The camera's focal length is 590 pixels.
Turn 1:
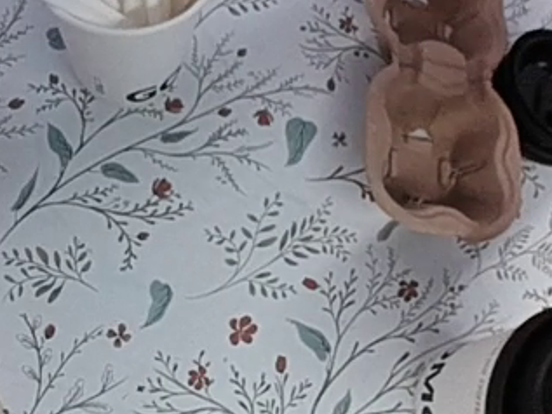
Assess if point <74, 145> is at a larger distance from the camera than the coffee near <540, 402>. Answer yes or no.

Yes.

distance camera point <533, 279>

377 mm.

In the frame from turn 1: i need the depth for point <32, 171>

323 mm.

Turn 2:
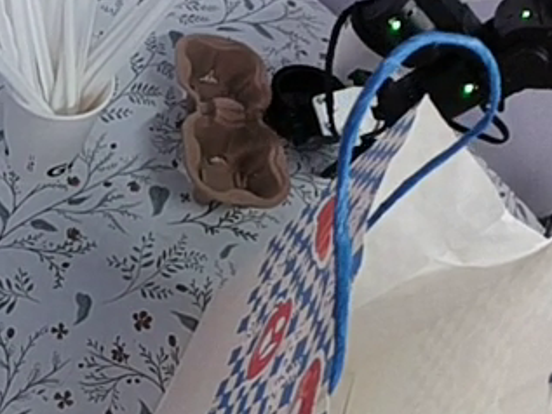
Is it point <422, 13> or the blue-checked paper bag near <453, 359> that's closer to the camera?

The blue-checked paper bag near <453, 359>.

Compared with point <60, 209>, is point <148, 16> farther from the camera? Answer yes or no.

No.

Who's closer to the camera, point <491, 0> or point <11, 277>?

Point <11, 277>.

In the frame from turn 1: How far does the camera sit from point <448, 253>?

367 mm.

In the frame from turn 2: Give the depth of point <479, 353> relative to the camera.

318 mm.

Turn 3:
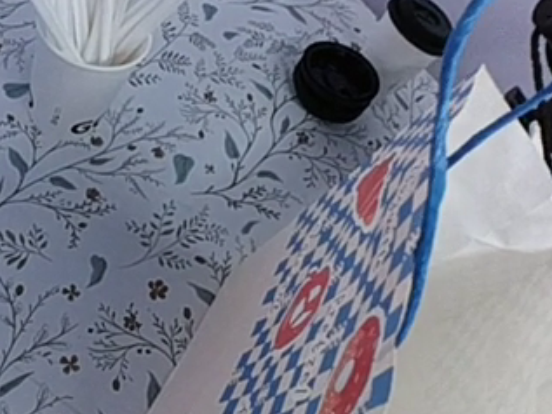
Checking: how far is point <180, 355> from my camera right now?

430 mm.

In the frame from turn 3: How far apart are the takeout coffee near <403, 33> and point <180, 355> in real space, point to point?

417 mm.

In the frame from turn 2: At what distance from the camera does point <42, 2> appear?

386 mm.

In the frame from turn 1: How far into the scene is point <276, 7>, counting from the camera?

387 mm.

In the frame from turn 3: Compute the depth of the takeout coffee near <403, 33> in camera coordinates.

627 mm.

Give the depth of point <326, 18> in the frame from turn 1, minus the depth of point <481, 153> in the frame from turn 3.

108 mm.

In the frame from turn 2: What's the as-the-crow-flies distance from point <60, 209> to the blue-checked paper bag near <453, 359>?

335 mm.

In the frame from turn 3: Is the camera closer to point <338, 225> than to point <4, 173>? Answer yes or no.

Yes.

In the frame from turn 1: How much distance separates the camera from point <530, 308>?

370 mm.

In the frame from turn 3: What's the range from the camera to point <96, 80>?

397 mm.

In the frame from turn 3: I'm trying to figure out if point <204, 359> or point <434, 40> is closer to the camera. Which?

Point <204, 359>.

